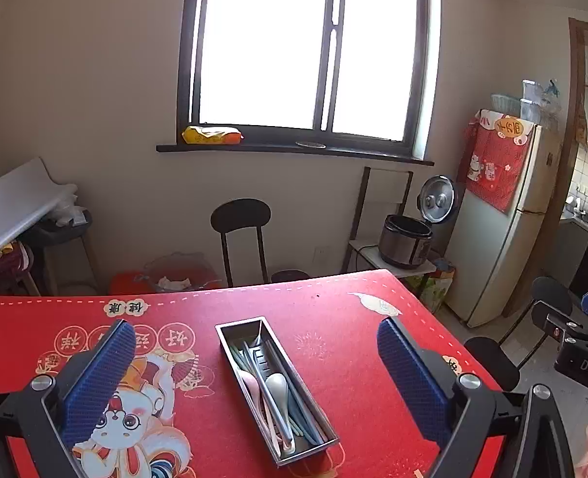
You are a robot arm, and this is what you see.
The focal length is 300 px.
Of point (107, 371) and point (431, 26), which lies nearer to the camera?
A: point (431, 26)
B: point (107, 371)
B: point (107, 371)
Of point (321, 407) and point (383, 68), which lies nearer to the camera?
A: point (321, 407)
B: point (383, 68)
A: point (321, 407)
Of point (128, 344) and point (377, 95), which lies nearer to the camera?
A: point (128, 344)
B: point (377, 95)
A: point (128, 344)
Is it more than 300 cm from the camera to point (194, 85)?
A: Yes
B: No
B: No
